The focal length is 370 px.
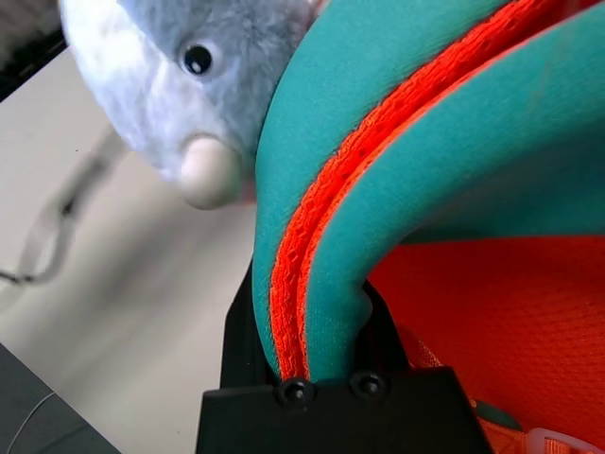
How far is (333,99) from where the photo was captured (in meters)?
0.066

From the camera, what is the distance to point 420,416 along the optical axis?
0.206 feet

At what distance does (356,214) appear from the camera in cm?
6.7

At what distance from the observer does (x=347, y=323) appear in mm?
76

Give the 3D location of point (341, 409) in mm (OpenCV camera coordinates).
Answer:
(8, 32, 65)

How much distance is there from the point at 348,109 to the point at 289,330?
4.4cm

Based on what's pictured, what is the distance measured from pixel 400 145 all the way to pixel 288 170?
0.021 m

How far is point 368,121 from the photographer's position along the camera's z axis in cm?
6.4

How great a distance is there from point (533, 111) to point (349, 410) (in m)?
0.056

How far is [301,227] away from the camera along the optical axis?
7.0cm

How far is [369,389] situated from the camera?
0.225 feet

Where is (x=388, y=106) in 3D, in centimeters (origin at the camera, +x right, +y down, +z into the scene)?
(1.5, -2.0, 6.3)

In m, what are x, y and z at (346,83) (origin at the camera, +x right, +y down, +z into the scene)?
(0.009, -0.025, 0.065)

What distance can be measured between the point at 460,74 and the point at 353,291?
42 mm

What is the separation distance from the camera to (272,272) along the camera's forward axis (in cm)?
7.3

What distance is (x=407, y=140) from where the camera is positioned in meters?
0.061

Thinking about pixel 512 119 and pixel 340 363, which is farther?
pixel 340 363
